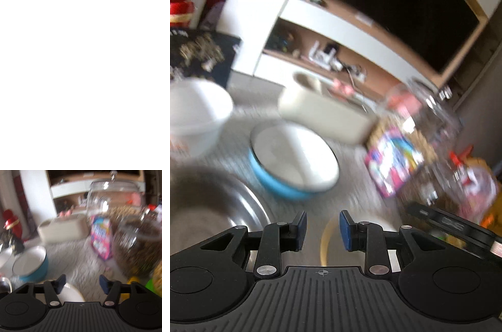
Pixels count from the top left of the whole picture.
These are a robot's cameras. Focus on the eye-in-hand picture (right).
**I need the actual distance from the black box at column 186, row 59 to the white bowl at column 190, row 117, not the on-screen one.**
Around 12.7 centimetres.

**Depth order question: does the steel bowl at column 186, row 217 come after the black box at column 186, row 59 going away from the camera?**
No.

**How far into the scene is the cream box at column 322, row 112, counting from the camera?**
Around 42.8 centimetres.

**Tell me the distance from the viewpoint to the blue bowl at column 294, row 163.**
Around 36.0 centimetres.

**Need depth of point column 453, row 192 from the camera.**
Around 35.8 centimetres.

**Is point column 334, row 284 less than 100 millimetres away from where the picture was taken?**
Yes.

